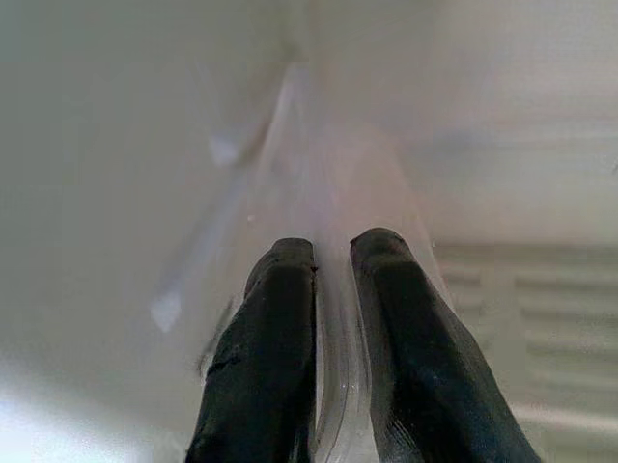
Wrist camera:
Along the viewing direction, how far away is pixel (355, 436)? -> 8 cm
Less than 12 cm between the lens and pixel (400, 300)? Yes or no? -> Yes
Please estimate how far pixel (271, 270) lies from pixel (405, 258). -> 3 cm
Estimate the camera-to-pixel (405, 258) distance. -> 8 cm
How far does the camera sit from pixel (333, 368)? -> 8 cm
